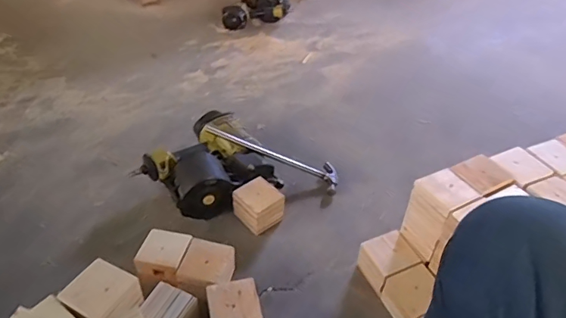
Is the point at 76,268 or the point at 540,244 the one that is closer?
the point at 540,244

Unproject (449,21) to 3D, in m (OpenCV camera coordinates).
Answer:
(0.776, -0.638, 2.063)

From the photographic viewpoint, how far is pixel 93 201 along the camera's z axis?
110.0 cm

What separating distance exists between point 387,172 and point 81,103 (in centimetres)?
100.7

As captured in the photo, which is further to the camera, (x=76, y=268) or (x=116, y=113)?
(x=116, y=113)

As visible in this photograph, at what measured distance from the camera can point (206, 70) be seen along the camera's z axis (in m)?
1.678

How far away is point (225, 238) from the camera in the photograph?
1.072 meters

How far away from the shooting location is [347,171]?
123.4cm

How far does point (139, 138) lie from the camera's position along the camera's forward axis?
4.316 ft

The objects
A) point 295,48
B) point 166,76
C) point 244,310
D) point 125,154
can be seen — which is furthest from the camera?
point 295,48

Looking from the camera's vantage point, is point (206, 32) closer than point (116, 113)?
No

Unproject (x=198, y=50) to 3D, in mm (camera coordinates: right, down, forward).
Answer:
(-340, -437, 1787)

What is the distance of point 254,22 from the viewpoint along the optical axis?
76.96 inches

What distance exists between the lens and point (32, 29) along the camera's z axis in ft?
6.648

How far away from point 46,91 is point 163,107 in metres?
0.423

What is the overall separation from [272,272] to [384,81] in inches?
40.61

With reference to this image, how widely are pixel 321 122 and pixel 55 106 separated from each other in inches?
34.22

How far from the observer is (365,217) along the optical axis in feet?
3.748

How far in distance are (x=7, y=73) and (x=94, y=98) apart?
40.0 cm

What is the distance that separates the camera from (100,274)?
78.2 centimetres

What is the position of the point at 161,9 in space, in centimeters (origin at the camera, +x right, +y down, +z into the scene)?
(-58.4, -71.9, 213.4)

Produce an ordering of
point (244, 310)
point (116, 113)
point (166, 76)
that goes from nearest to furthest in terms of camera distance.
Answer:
point (244, 310), point (116, 113), point (166, 76)

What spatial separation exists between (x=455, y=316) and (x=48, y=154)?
117.0 cm
